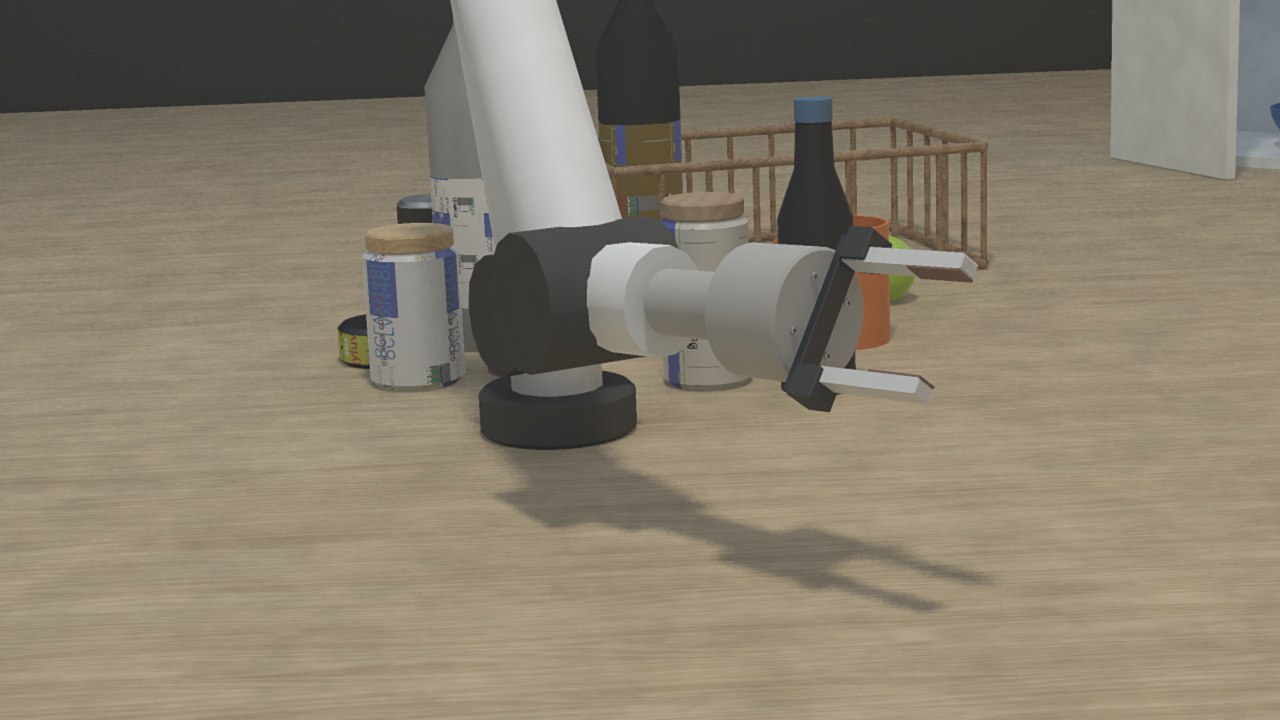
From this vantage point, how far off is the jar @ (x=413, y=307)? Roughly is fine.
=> The camera is separated from the jar @ (x=413, y=307) by 1.7 m.
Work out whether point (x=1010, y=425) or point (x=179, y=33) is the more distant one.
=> Comparing point (x=179, y=33) and point (x=1010, y=425), the more distant object is point (x=179, y=33).
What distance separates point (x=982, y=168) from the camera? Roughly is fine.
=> The distance between the lens and point (x=982, y=168) is 2.1 m.
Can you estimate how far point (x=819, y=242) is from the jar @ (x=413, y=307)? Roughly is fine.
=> Going straight from the jar @ (x=413, y=307) to point (x=819, y=242) covers 0.3 m.
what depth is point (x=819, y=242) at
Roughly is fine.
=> The depth at point (x=819, y=242) is 1.6 m.
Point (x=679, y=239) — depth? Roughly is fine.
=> Along the camera's viewing axis, point (x=679, y=239) is 1.6 m out.
